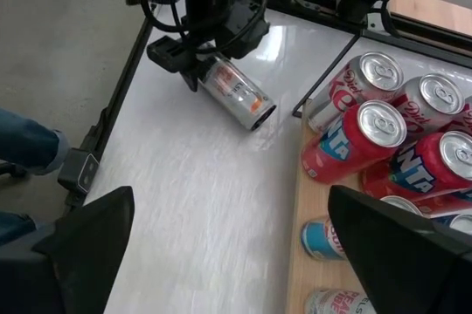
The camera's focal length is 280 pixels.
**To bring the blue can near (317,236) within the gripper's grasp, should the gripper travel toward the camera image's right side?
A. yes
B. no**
A

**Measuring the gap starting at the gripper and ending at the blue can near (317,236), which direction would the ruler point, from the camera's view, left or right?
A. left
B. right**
B

